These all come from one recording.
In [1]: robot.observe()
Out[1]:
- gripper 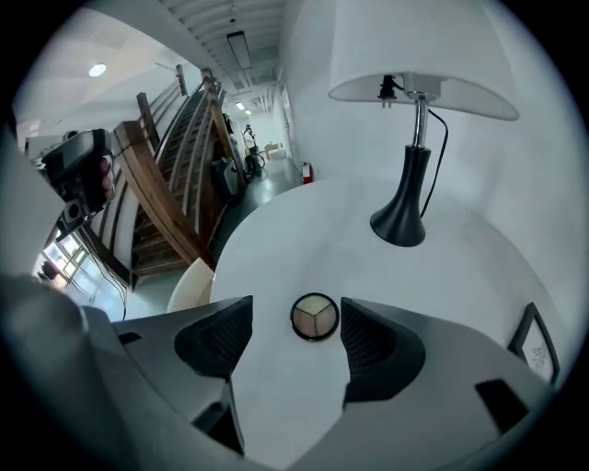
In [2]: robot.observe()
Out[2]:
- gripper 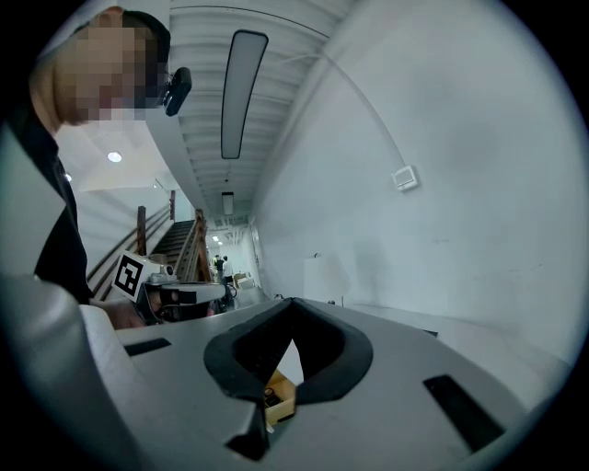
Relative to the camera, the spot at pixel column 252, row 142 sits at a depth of one hundred fifty-nine centimetres.
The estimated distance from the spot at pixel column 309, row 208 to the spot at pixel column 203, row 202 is two hundred sixty-four centimetres.
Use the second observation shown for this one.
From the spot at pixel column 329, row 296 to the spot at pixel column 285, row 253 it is one hundred thirty-one centimetres.
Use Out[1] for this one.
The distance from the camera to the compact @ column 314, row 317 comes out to fourteen centimetres.
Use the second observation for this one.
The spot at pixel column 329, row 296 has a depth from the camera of forty-nine centimetres.
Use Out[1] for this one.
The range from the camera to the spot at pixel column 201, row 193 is one hundred thirty-seven centimetres.
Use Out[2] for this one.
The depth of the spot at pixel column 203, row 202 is two hundred sixty-nine centimetres.
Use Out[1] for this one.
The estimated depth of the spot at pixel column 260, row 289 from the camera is seventeen centimetres.
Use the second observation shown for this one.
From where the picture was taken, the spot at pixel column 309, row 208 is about one hundred fourteen centimetres away.
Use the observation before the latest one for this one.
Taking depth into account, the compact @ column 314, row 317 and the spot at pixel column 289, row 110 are three hundred sixteen centimetres apart.
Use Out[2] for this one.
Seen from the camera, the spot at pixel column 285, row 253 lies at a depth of one hundred seventy-eight centimetres.
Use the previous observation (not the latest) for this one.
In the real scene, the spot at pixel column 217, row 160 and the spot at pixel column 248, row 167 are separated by one hundred sixty-five centimetres, point to point.
